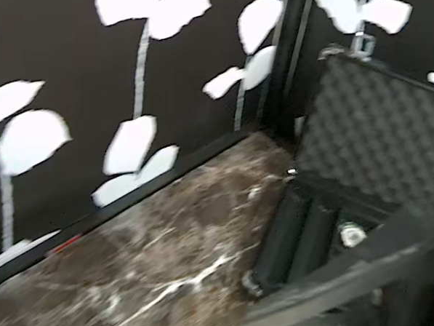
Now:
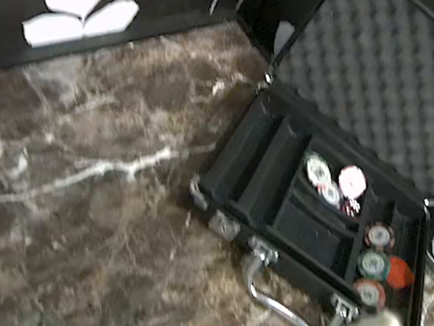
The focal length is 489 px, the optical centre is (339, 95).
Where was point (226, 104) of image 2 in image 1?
[264, 203]
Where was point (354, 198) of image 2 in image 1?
hidden
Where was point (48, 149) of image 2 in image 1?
[131, 284]
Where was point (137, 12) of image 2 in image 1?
[177, 152]
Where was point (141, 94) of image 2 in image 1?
[193, 217]
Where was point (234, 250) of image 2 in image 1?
hidden
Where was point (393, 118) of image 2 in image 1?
[404, 170]
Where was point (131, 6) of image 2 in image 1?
[171, 149]
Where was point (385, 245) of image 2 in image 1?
hidden
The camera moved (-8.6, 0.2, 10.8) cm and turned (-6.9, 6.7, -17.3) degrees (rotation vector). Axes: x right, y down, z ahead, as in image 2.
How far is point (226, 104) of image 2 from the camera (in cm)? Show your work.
In image 1: (264, 203)
Lens distortion: small, but non-square pixels can throw off triangulation
Depth by eye: about 64.9 cm
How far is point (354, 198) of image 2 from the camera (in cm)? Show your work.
In image 1: hidden, so can't triangulate
Depth by eye: about 65.8 cm
